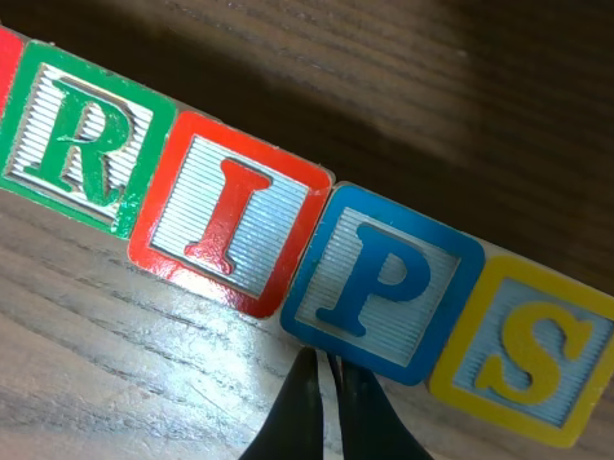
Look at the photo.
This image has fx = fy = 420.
I'd like to know the width of the yellow-bordered cube at (x=540, y=340). Measure in millimeters.
Answer:
29mm
